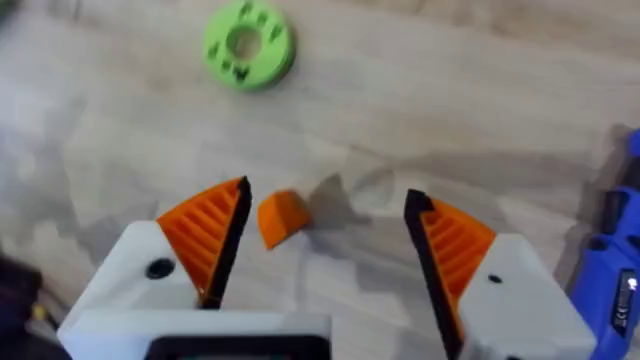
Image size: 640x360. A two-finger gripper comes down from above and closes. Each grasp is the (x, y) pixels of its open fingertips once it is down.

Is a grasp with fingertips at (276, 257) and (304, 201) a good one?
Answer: Yes

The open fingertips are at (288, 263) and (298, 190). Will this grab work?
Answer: Yes

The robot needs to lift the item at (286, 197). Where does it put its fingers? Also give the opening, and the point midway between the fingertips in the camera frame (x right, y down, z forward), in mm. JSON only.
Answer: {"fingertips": [[249, 248], [312, 199]], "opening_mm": 67, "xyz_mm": [-35, 40, 297]}

